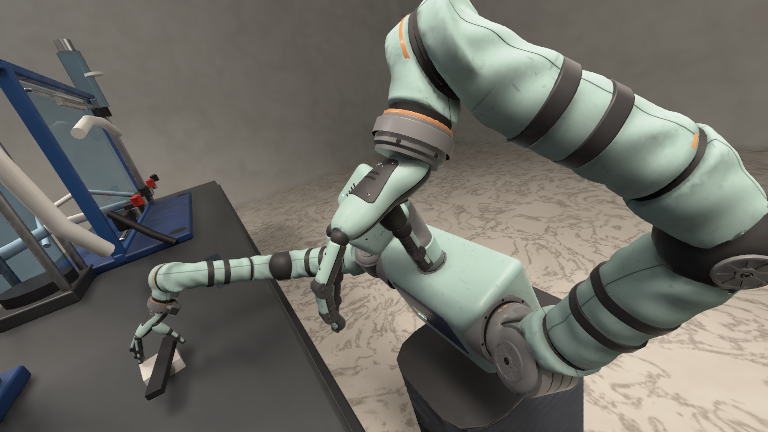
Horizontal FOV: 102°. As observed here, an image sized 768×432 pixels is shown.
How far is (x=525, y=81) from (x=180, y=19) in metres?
6.136

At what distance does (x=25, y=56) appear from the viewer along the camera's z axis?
3950 mm

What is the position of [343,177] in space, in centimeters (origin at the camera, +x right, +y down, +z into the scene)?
(-77.1, -73.3, 592.0)

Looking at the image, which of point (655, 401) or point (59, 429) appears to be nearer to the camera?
point (59, 429)

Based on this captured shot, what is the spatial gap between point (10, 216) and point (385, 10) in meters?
6.687

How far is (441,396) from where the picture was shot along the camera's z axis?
712mm

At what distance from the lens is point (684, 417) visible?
1.206 metres

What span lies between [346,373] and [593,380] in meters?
1.223

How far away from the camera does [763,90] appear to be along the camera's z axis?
114.57 inches

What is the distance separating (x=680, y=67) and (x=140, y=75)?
6.861 meters

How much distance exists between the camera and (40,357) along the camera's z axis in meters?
1.039

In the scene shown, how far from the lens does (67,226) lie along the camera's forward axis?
3.873 ft

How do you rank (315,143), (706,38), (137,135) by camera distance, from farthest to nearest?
(315,143), (137,135), (706,38)

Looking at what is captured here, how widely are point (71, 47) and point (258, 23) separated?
3463 mm

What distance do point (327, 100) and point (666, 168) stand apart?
637.6cm

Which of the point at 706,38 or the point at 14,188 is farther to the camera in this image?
the point at 706,38

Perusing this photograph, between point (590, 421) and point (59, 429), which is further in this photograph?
point (590, 421)

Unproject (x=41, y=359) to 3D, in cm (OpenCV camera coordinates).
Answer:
(-113.1, 47.4, 102.7)

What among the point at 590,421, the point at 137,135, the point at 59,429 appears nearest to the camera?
the point at 59,429

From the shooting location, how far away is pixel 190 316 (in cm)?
105.9

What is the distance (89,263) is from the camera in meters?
1.679

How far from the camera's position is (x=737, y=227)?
0.749 ft

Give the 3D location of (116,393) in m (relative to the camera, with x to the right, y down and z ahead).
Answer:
(-0.691, 0.459, 0.803)
